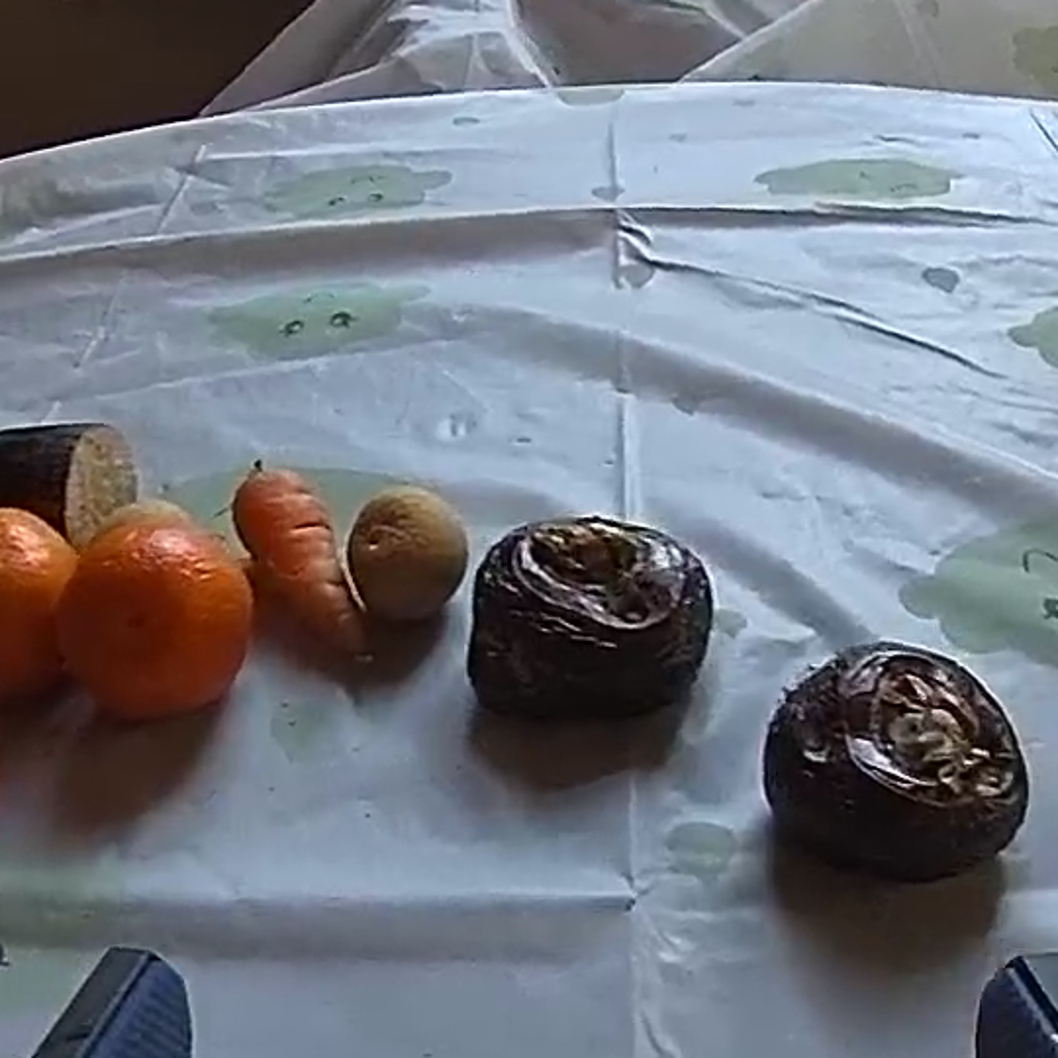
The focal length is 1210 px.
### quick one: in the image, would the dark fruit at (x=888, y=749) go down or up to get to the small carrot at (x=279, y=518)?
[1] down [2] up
[2]

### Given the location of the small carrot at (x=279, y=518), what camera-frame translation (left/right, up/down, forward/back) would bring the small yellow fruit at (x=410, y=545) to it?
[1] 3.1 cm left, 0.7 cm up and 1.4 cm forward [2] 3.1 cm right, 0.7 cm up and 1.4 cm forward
[1]

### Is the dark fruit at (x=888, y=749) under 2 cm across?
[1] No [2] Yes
[1]

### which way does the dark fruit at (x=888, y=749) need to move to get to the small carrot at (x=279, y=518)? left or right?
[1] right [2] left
[2]

